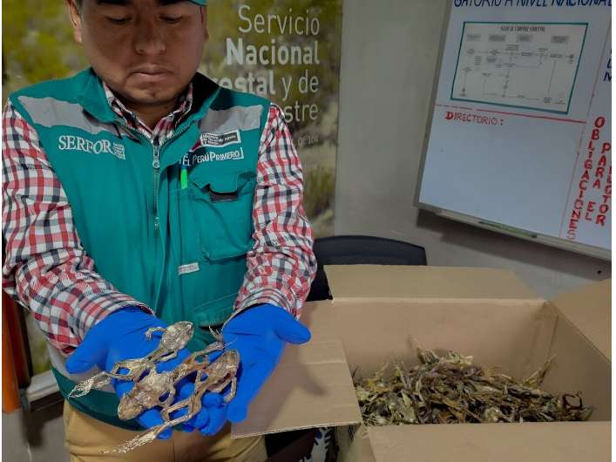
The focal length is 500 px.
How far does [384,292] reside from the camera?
46.1 inches

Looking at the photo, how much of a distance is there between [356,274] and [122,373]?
25.4 inches

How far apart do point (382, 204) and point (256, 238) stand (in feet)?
4.34

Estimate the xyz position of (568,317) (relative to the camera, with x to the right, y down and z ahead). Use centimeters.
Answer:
(58, 19, 112)

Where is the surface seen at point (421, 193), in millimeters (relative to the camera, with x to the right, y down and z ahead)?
(458, -153, 2038)

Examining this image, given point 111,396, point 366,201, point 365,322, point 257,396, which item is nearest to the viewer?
point 257,396

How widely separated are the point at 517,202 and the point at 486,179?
0.14m

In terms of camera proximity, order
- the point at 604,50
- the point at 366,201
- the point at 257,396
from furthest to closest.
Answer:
the point at 366,201, the point at 604,50, the point at 257,396

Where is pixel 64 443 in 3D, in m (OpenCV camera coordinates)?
(-0.84, 0.73, 1.73)

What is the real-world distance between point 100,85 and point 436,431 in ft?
2.75

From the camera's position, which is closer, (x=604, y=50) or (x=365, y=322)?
(x=365, y=322)

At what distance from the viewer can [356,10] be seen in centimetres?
215

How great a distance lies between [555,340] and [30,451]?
1.64m

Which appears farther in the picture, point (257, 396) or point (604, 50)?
point (604, 50)

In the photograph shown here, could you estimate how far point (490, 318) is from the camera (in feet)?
3.96

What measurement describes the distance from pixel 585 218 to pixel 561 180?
145mm

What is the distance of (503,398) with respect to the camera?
3.85 feet

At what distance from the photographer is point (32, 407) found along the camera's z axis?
61.1 inches

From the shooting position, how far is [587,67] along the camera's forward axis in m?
1.54

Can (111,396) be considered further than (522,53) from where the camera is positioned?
No

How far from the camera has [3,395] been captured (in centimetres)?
148

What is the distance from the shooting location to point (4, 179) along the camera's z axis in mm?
857

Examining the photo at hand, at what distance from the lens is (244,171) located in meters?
1.05
